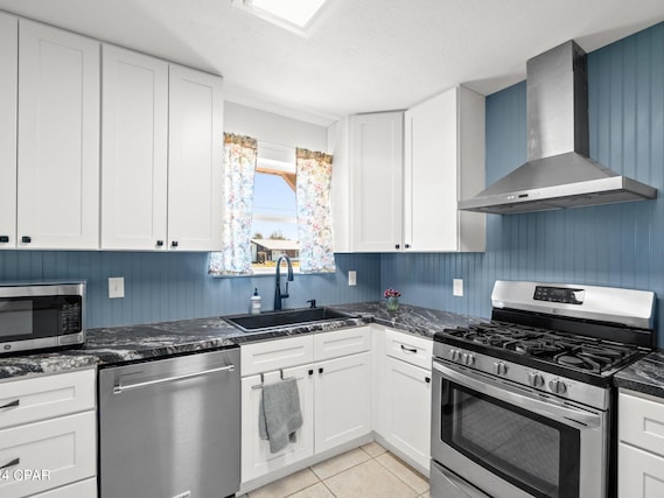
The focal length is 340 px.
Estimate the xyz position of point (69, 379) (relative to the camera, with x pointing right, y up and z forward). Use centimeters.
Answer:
(-112, -56, 147)

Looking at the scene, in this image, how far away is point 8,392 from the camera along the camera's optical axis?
1.36 m

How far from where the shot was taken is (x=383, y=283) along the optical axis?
127 inches

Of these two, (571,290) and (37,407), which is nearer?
(37,407)

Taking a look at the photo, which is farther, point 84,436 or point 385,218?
point 385,218

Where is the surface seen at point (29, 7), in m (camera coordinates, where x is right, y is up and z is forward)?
(-1.38, 1.11, 1.58)

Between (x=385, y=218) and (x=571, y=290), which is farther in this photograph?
(x=385, y=218)

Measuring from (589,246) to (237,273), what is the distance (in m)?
2.22

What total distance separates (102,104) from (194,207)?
26.8 inches

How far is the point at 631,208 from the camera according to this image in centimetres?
171

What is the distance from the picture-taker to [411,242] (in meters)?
2.57

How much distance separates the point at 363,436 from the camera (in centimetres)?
239

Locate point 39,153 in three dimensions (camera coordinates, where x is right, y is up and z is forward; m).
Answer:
(-1.41, 0.46, 1.66)

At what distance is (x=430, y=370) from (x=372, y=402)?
62 centimetres

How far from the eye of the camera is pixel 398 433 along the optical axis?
2.22 m

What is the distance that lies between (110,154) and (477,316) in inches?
98.9

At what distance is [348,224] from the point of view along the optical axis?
8.96 feet

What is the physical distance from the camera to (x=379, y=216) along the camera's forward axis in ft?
8.92

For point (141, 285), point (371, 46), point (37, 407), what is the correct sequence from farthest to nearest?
point (141, 285) → point (371, 46) → point (37, 407)

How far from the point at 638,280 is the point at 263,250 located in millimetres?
2366

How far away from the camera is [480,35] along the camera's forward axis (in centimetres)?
173

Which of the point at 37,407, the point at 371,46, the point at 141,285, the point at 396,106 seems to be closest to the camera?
the point at 37,407

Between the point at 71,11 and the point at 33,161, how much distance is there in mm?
723
